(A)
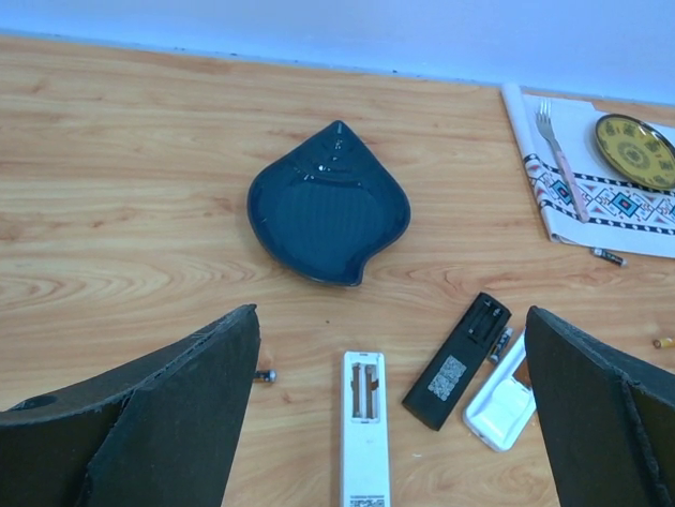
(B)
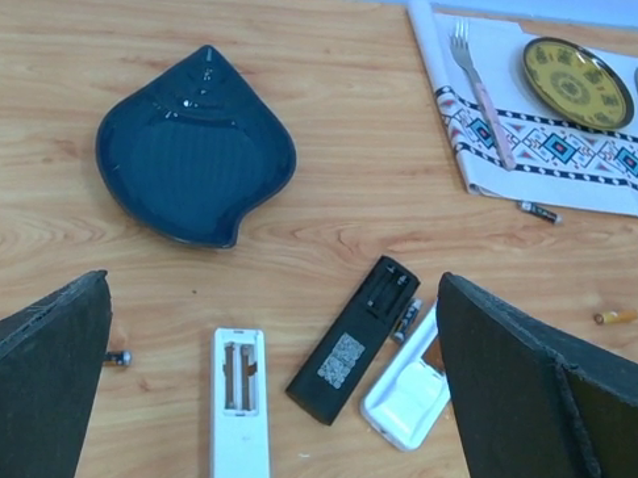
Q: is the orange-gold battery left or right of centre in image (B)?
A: right
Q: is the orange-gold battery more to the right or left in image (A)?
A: right
